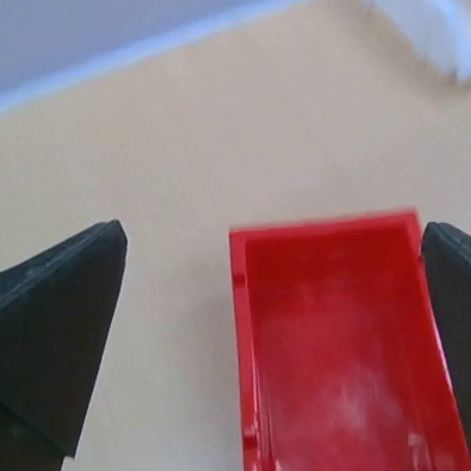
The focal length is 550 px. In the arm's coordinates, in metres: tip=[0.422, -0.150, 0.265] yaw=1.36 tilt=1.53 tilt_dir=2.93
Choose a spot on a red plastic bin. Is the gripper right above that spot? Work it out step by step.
Red plastic bin: at (351, 417)
Where the gripper would land: (295, 431)
Error right in the picture ≈ 0.036 m
Error up in the picture ≈ 0.008 m
Picture right, in the arm's axes = (cos(yaw), sin(yaw)) = (cos(1.36), sin(1.36)) = (0.209, 0.978)
Picture up, in the arm's axes = (-sin(yaw), cos(yaw)) = (-0.978, 0.209)
Move = error right × picture right + error up × picture up = 0.036 × (0.209, 0.978) + 0.008 × (-0.978, 0.209) = (0.000, 0.037) m
Target = tip + move = (0.422, -0.150) + (0.000, 0.037) = (0.422, -0.113) m
Length of the move = √(0.000² + 0.037²) = 0.037 m
Lined up (within 0.02 m)? 0.037 ≥ 0.02, so no
